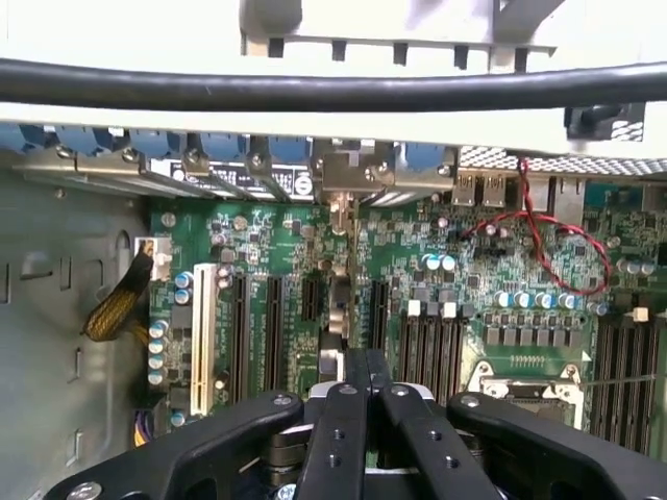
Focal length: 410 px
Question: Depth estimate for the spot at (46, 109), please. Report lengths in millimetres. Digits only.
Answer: 87

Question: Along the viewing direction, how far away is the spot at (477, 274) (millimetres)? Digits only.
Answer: 249

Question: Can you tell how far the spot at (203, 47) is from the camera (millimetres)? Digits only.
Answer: 251

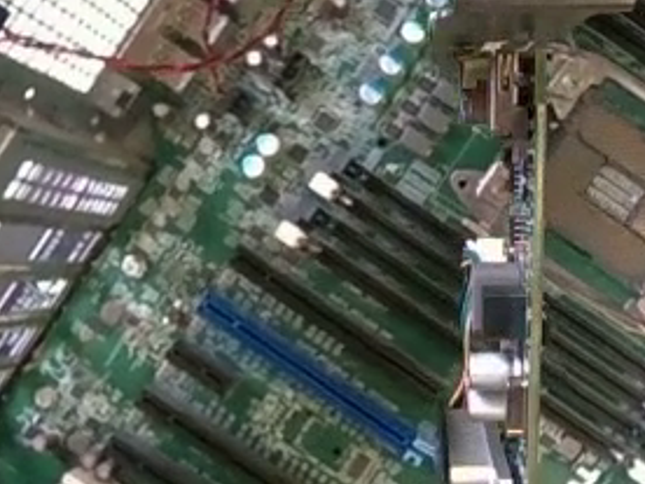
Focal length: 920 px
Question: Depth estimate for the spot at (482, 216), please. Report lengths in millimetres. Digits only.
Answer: 325

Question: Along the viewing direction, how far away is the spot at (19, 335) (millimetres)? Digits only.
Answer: 330

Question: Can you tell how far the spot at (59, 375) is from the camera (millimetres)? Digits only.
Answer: 348

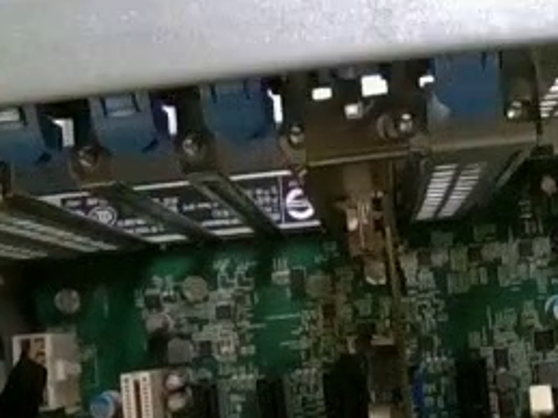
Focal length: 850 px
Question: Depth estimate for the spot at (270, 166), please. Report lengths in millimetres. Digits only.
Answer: 171

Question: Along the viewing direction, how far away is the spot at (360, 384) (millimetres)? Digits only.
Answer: 259

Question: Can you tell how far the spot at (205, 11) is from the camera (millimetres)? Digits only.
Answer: 121

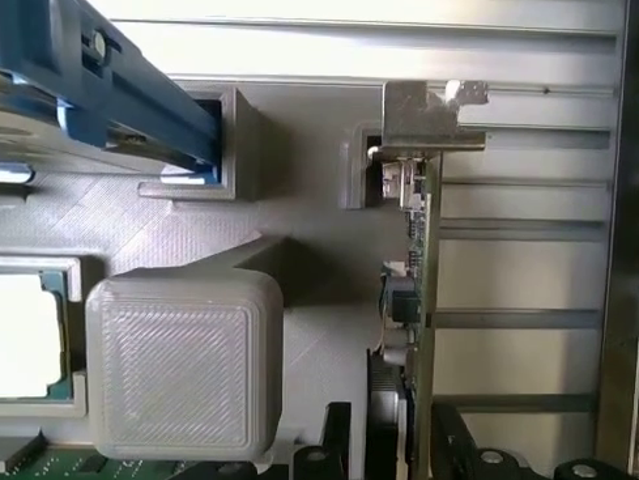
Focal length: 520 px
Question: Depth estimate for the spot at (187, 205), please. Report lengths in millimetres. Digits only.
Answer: 213

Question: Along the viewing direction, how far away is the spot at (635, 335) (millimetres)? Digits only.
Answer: 204

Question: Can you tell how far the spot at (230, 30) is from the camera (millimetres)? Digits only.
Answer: 220

